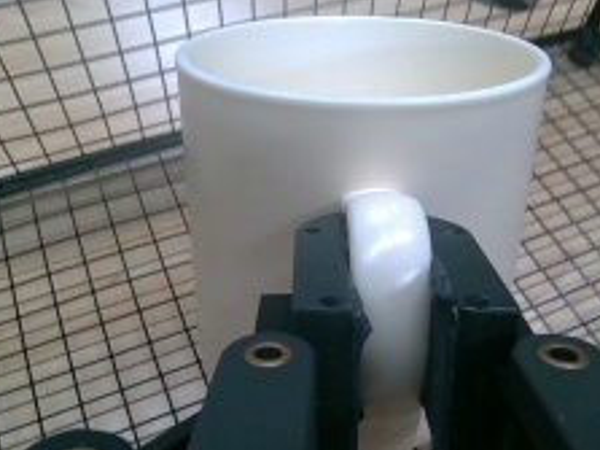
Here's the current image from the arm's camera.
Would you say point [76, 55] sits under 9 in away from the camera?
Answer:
no
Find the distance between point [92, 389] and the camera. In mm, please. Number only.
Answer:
196
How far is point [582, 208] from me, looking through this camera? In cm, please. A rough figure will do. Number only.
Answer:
24
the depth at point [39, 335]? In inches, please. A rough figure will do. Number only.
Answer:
8
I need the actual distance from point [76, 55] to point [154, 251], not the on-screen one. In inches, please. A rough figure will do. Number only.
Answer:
5
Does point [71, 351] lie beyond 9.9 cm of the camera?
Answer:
yes
